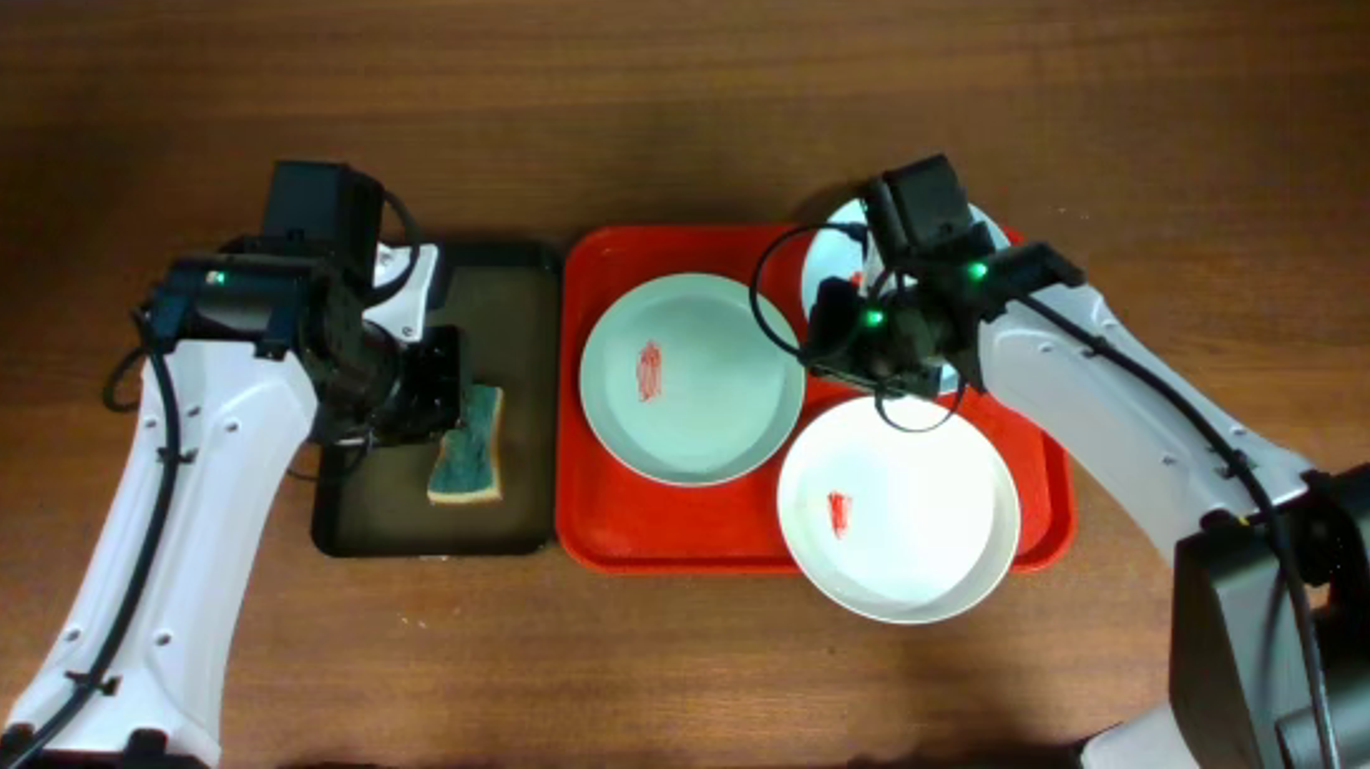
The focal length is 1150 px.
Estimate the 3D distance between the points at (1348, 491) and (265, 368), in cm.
44.8
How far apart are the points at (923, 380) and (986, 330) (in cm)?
20.7
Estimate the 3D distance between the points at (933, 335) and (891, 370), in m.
0.142
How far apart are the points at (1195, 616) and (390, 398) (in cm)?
43.0
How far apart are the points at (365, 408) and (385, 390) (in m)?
0.015
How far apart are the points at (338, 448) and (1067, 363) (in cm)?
42.9
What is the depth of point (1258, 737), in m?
0.443
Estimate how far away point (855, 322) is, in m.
0.782
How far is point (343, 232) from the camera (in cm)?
61.3
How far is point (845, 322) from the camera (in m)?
0.791
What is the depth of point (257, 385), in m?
0.491
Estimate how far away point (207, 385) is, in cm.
49.0
